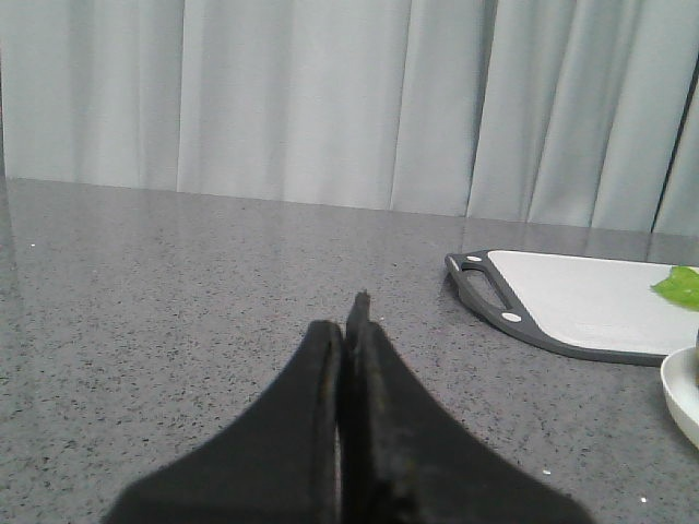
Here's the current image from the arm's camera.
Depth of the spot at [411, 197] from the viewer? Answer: Close to 79.2 centimeters.
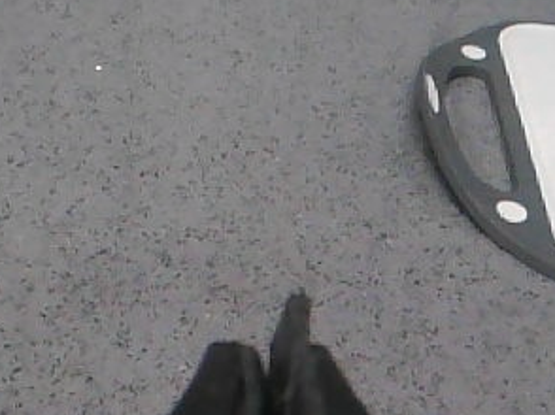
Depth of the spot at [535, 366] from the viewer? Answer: Close to 38.7 centimeters.
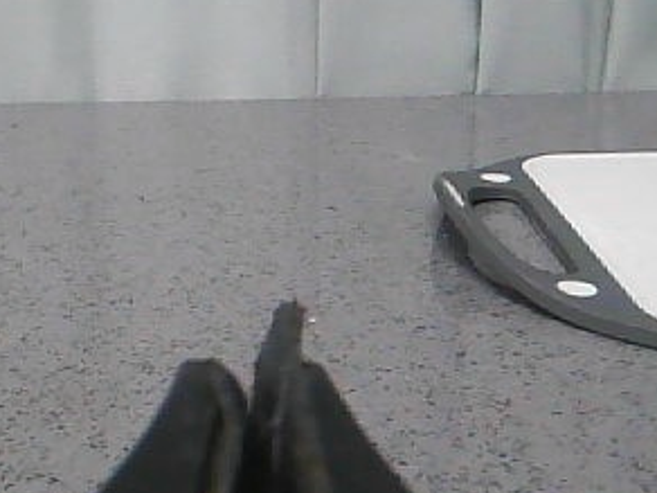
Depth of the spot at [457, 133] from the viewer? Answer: Close to 69.4 centimeters.
